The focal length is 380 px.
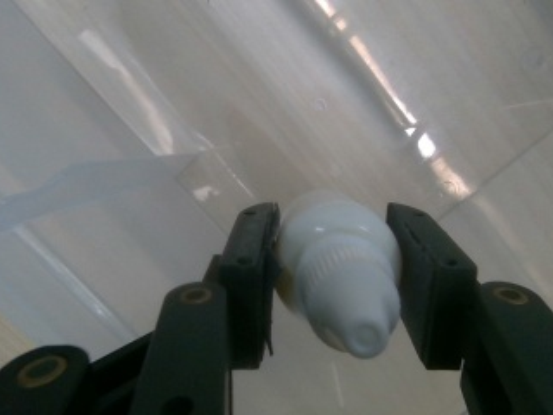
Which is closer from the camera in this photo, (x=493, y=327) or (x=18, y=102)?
(x=493, y=327)

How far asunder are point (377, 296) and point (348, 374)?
136mm

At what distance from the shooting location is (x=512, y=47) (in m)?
0.15

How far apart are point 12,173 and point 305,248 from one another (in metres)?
0.15

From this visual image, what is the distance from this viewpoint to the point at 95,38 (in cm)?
16.0

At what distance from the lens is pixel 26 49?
6.40 inches

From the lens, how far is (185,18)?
0.515ft

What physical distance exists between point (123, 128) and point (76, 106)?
0.02 metres

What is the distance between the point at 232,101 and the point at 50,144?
8.3 cm

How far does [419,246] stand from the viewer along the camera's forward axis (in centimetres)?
8.2

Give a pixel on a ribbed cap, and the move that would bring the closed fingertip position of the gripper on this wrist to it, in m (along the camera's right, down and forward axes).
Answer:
[339,268], offset (-0.002, 0.006, -0.037)

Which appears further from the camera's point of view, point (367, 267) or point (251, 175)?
point (251, 175)

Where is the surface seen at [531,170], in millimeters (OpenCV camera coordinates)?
(115, -17, 162)

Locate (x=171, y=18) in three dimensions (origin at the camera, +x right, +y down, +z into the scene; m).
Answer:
(-0.043, -0.078, 0.157)

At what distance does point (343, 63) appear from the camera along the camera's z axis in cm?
15.7

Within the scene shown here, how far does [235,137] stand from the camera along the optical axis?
16.6 cm

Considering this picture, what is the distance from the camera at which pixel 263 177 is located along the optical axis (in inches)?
6.63

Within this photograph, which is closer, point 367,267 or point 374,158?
point 367,267
